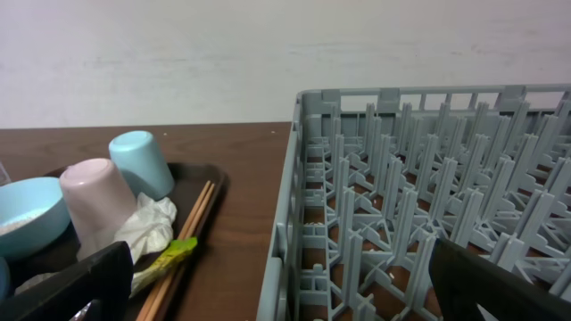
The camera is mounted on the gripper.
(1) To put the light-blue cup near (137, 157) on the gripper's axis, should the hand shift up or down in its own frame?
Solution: down
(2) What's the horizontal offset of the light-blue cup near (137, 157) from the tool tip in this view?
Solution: 18.8 cm to the left
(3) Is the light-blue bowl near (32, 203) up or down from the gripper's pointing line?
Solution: down
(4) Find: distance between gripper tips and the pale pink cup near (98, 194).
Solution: 29.0 cm
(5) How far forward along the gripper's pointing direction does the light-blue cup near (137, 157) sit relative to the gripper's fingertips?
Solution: 26.4 cm
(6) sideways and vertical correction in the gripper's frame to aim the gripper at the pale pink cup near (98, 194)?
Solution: 19.8 cm to the left, then 9.1 cm down
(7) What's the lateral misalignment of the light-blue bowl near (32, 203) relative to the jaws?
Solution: 33.5 cm to the left
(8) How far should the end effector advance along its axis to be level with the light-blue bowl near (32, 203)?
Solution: 24.8 cm
